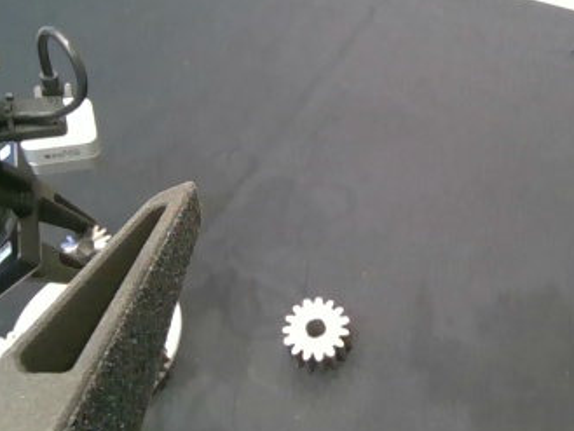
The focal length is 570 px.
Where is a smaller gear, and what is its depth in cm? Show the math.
Position in the image: (318, 335)
Endpoints: (299, 305), (338, 364)
Size in the image = √((338 − 299)² + (364 − 305)²) = 71 px
True size ≈ 5.5 cm
Distance from the camera = focal length × true size / size in the image = 570 × 5.5 / 71 = 44.2 cm
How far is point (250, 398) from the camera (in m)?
0.44
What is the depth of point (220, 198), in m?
0.54
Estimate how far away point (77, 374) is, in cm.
7.6
